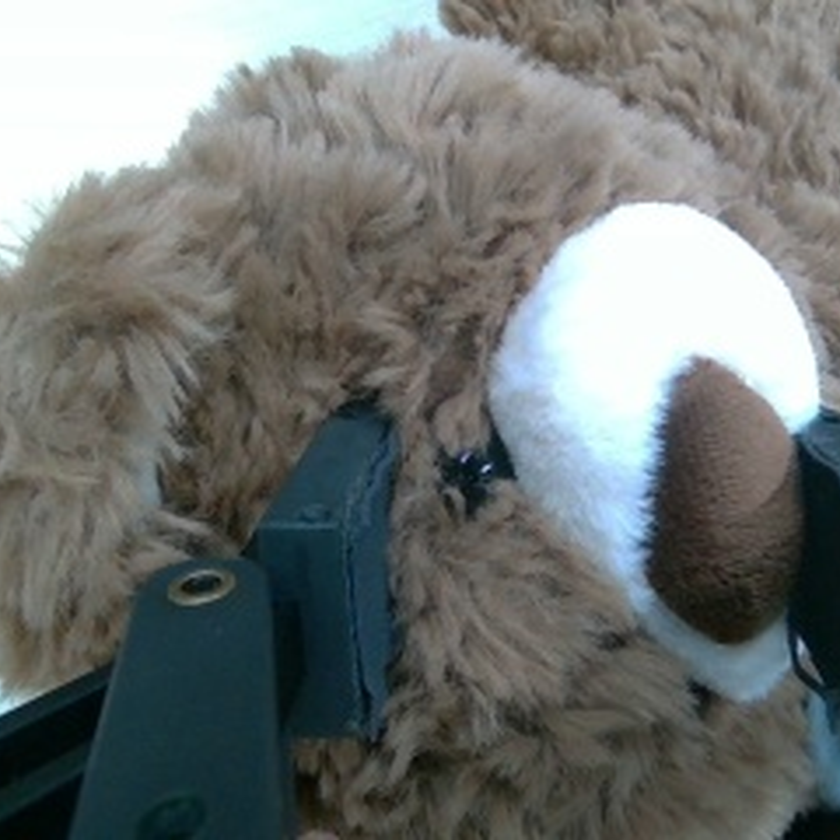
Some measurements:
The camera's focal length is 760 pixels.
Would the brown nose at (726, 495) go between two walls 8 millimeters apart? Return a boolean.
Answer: false
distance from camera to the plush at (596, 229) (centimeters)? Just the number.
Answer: 11.4
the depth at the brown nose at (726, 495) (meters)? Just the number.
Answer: 0.098
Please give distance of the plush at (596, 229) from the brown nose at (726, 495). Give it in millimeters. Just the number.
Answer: 44
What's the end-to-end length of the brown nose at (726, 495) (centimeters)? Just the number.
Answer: 3.5
